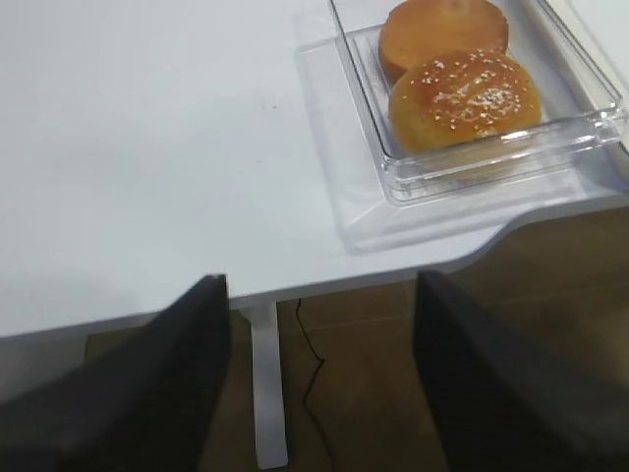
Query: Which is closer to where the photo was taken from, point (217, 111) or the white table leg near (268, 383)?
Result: Point (217, 111)
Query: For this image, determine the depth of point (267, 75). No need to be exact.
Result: 390 millimetres
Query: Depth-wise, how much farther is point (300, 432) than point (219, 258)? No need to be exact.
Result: 706 millimetres
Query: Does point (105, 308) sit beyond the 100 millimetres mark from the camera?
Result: Yes
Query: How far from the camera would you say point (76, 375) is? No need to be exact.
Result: 74 millimetres
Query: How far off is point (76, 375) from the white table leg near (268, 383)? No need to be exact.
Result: 1043 millimetres
